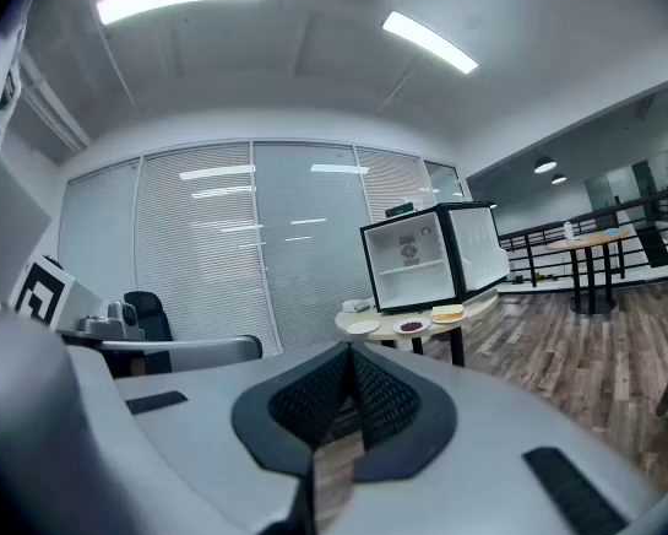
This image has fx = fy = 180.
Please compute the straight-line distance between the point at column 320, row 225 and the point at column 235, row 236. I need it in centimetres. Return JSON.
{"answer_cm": 74.2}

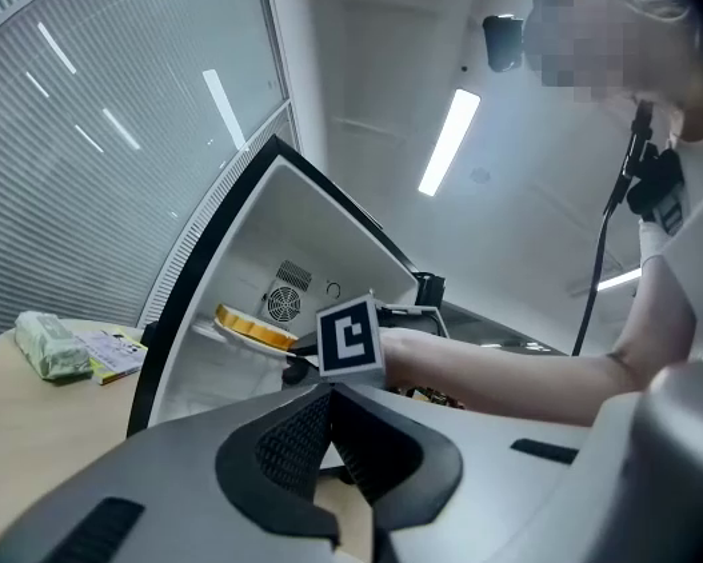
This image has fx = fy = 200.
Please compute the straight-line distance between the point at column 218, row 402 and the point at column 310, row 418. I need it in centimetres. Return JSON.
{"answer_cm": 39.4}

